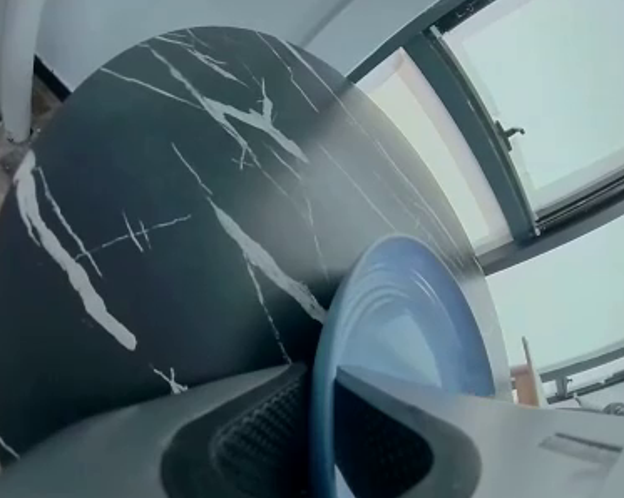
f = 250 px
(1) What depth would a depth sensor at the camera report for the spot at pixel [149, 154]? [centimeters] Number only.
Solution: 10.0
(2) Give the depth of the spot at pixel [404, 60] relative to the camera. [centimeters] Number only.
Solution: 61.8
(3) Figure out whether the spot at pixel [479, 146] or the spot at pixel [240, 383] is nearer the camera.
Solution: spot at pixel [240, 383]
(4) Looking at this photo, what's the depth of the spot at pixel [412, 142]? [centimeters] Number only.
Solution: 80.4
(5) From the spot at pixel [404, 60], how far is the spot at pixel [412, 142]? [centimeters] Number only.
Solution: 27.4
